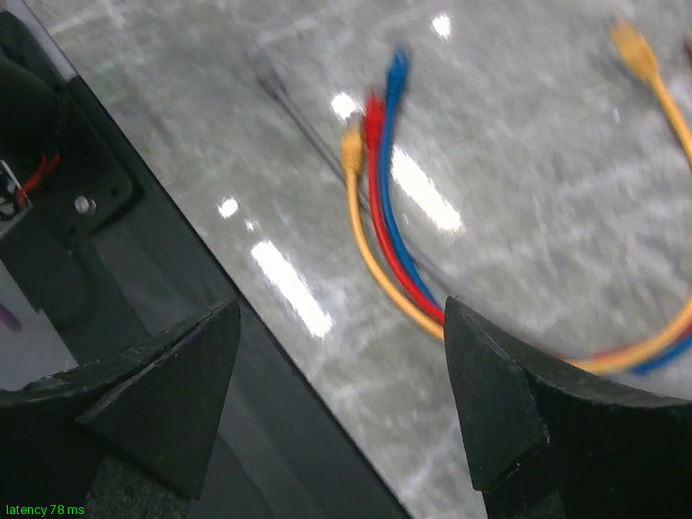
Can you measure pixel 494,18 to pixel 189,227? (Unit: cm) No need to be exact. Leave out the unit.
25
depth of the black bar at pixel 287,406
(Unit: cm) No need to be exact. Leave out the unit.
27
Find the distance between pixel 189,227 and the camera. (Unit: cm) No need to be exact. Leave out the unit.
30
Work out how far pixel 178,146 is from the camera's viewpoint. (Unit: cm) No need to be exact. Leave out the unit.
31
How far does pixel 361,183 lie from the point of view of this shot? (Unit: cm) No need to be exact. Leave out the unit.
28
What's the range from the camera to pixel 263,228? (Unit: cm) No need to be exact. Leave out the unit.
29
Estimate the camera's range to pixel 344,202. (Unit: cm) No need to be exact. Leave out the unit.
28
